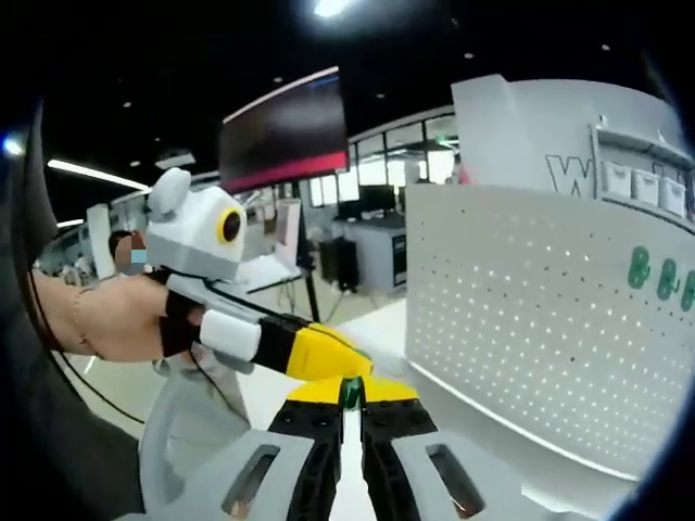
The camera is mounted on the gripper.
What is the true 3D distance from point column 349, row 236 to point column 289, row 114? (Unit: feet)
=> 7.2 ft
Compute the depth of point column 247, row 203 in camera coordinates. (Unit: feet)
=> 13.5 ft
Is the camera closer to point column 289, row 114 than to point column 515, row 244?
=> no
